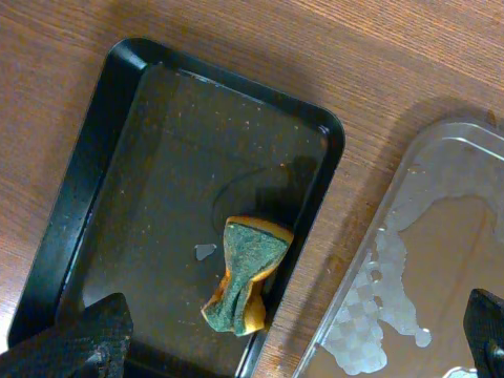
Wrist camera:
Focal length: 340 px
How far forward along the approach axis does the narrow black tray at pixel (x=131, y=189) sit relative to the gripper's fingertips? Answer: 7.6 inches
Quick sanity check: is the crumpled green-and-yellow sponge closer than 3 inches to the end effector tips? Answer: no
